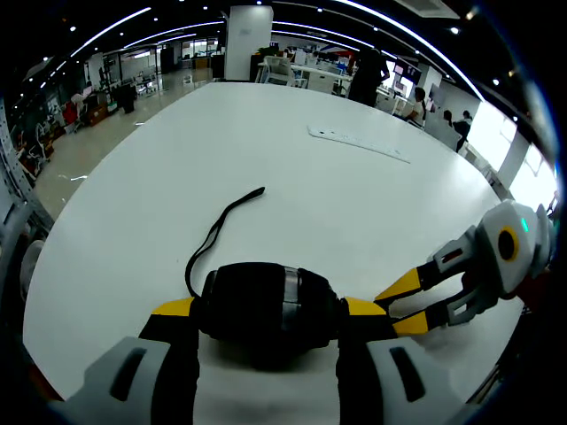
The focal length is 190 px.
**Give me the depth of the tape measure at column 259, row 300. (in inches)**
3.3 inches

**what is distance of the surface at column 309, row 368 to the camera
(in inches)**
4.6 inches

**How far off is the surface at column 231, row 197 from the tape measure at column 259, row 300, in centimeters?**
16.7 centimeters

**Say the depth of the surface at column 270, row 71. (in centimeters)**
223.2 centimeters

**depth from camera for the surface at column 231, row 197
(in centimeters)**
23.0 centimeters

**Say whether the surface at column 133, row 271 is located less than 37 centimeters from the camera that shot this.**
yes

